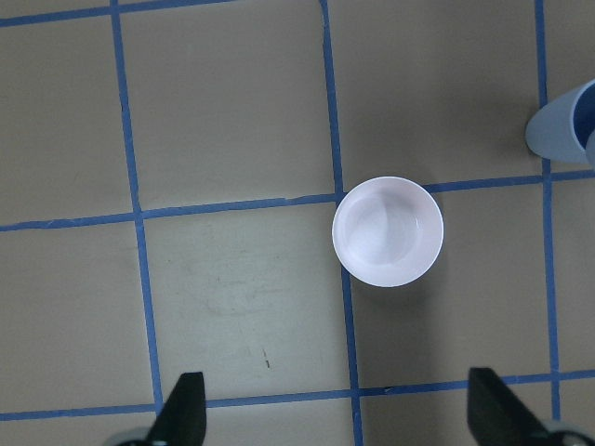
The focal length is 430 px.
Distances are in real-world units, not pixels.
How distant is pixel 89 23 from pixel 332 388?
517 millimetres

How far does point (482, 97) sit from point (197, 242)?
0.372m

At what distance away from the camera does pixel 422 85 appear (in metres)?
0.494

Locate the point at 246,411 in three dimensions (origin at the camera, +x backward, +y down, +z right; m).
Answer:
(-0.528, 0.229, -0.065)

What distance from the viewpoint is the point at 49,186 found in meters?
0.513

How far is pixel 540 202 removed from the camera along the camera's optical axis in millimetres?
501

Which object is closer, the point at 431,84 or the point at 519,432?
the point at 519,432

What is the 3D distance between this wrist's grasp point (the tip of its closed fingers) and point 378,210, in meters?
0.360

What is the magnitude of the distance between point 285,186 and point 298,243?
0.070 meters

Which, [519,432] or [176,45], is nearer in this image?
[519,432]

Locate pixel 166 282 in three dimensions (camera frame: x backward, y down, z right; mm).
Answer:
(-519, 69, -160)

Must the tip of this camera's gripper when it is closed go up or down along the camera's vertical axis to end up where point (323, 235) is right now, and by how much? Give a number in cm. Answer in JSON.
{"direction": "up", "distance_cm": 4.5}

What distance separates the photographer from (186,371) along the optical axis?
538mm

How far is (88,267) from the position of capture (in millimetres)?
519

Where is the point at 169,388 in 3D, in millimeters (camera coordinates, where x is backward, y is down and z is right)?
(-528, 201, -160)

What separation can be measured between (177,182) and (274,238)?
0.133 m

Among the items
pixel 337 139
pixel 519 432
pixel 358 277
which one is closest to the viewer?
pixel 519 432

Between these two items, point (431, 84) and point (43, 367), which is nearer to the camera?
point (431, 84)

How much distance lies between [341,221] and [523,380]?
0.293 metres

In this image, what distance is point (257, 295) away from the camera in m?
0.517

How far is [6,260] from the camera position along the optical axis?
521 millimetres

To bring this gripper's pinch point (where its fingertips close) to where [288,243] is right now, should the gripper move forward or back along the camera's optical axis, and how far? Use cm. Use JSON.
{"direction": "forward", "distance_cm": 35.1}

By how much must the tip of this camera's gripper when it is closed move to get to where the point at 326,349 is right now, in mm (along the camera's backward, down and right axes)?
(-360, 94, 20)

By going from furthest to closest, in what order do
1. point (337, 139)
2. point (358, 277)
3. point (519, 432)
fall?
point (337, 139)
point (358, 277)
point (519, 432)

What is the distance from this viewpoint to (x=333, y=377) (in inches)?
20.58

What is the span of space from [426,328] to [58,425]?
470 millimetres

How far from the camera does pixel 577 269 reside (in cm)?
50.6
